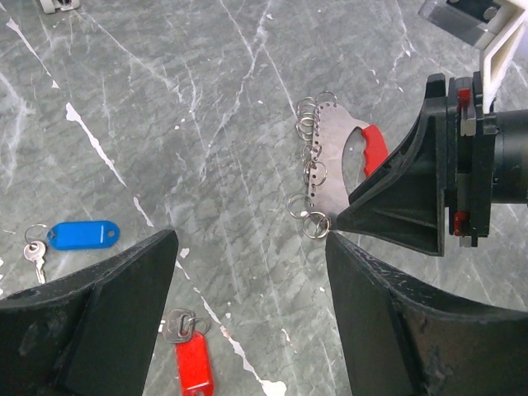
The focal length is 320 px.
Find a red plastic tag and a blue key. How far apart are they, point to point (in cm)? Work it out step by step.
Red plastic tag: pixel (193, 363), depth ≈ 22.4 cm
Blue key: pixel (70, 235), depth ≈ 24.0 cm
Gap across the image ≈ 13.0 cm
Depth gap = 24.0 - 22.4 = 1.6 cm
Distance = sqrt(gap across the image^2 + depth gap^2) = sqrt(13.0^2 + 1.6^2) = 13.1 cm
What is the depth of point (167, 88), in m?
0.322
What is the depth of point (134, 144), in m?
0.289
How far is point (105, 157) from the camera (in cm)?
27.7
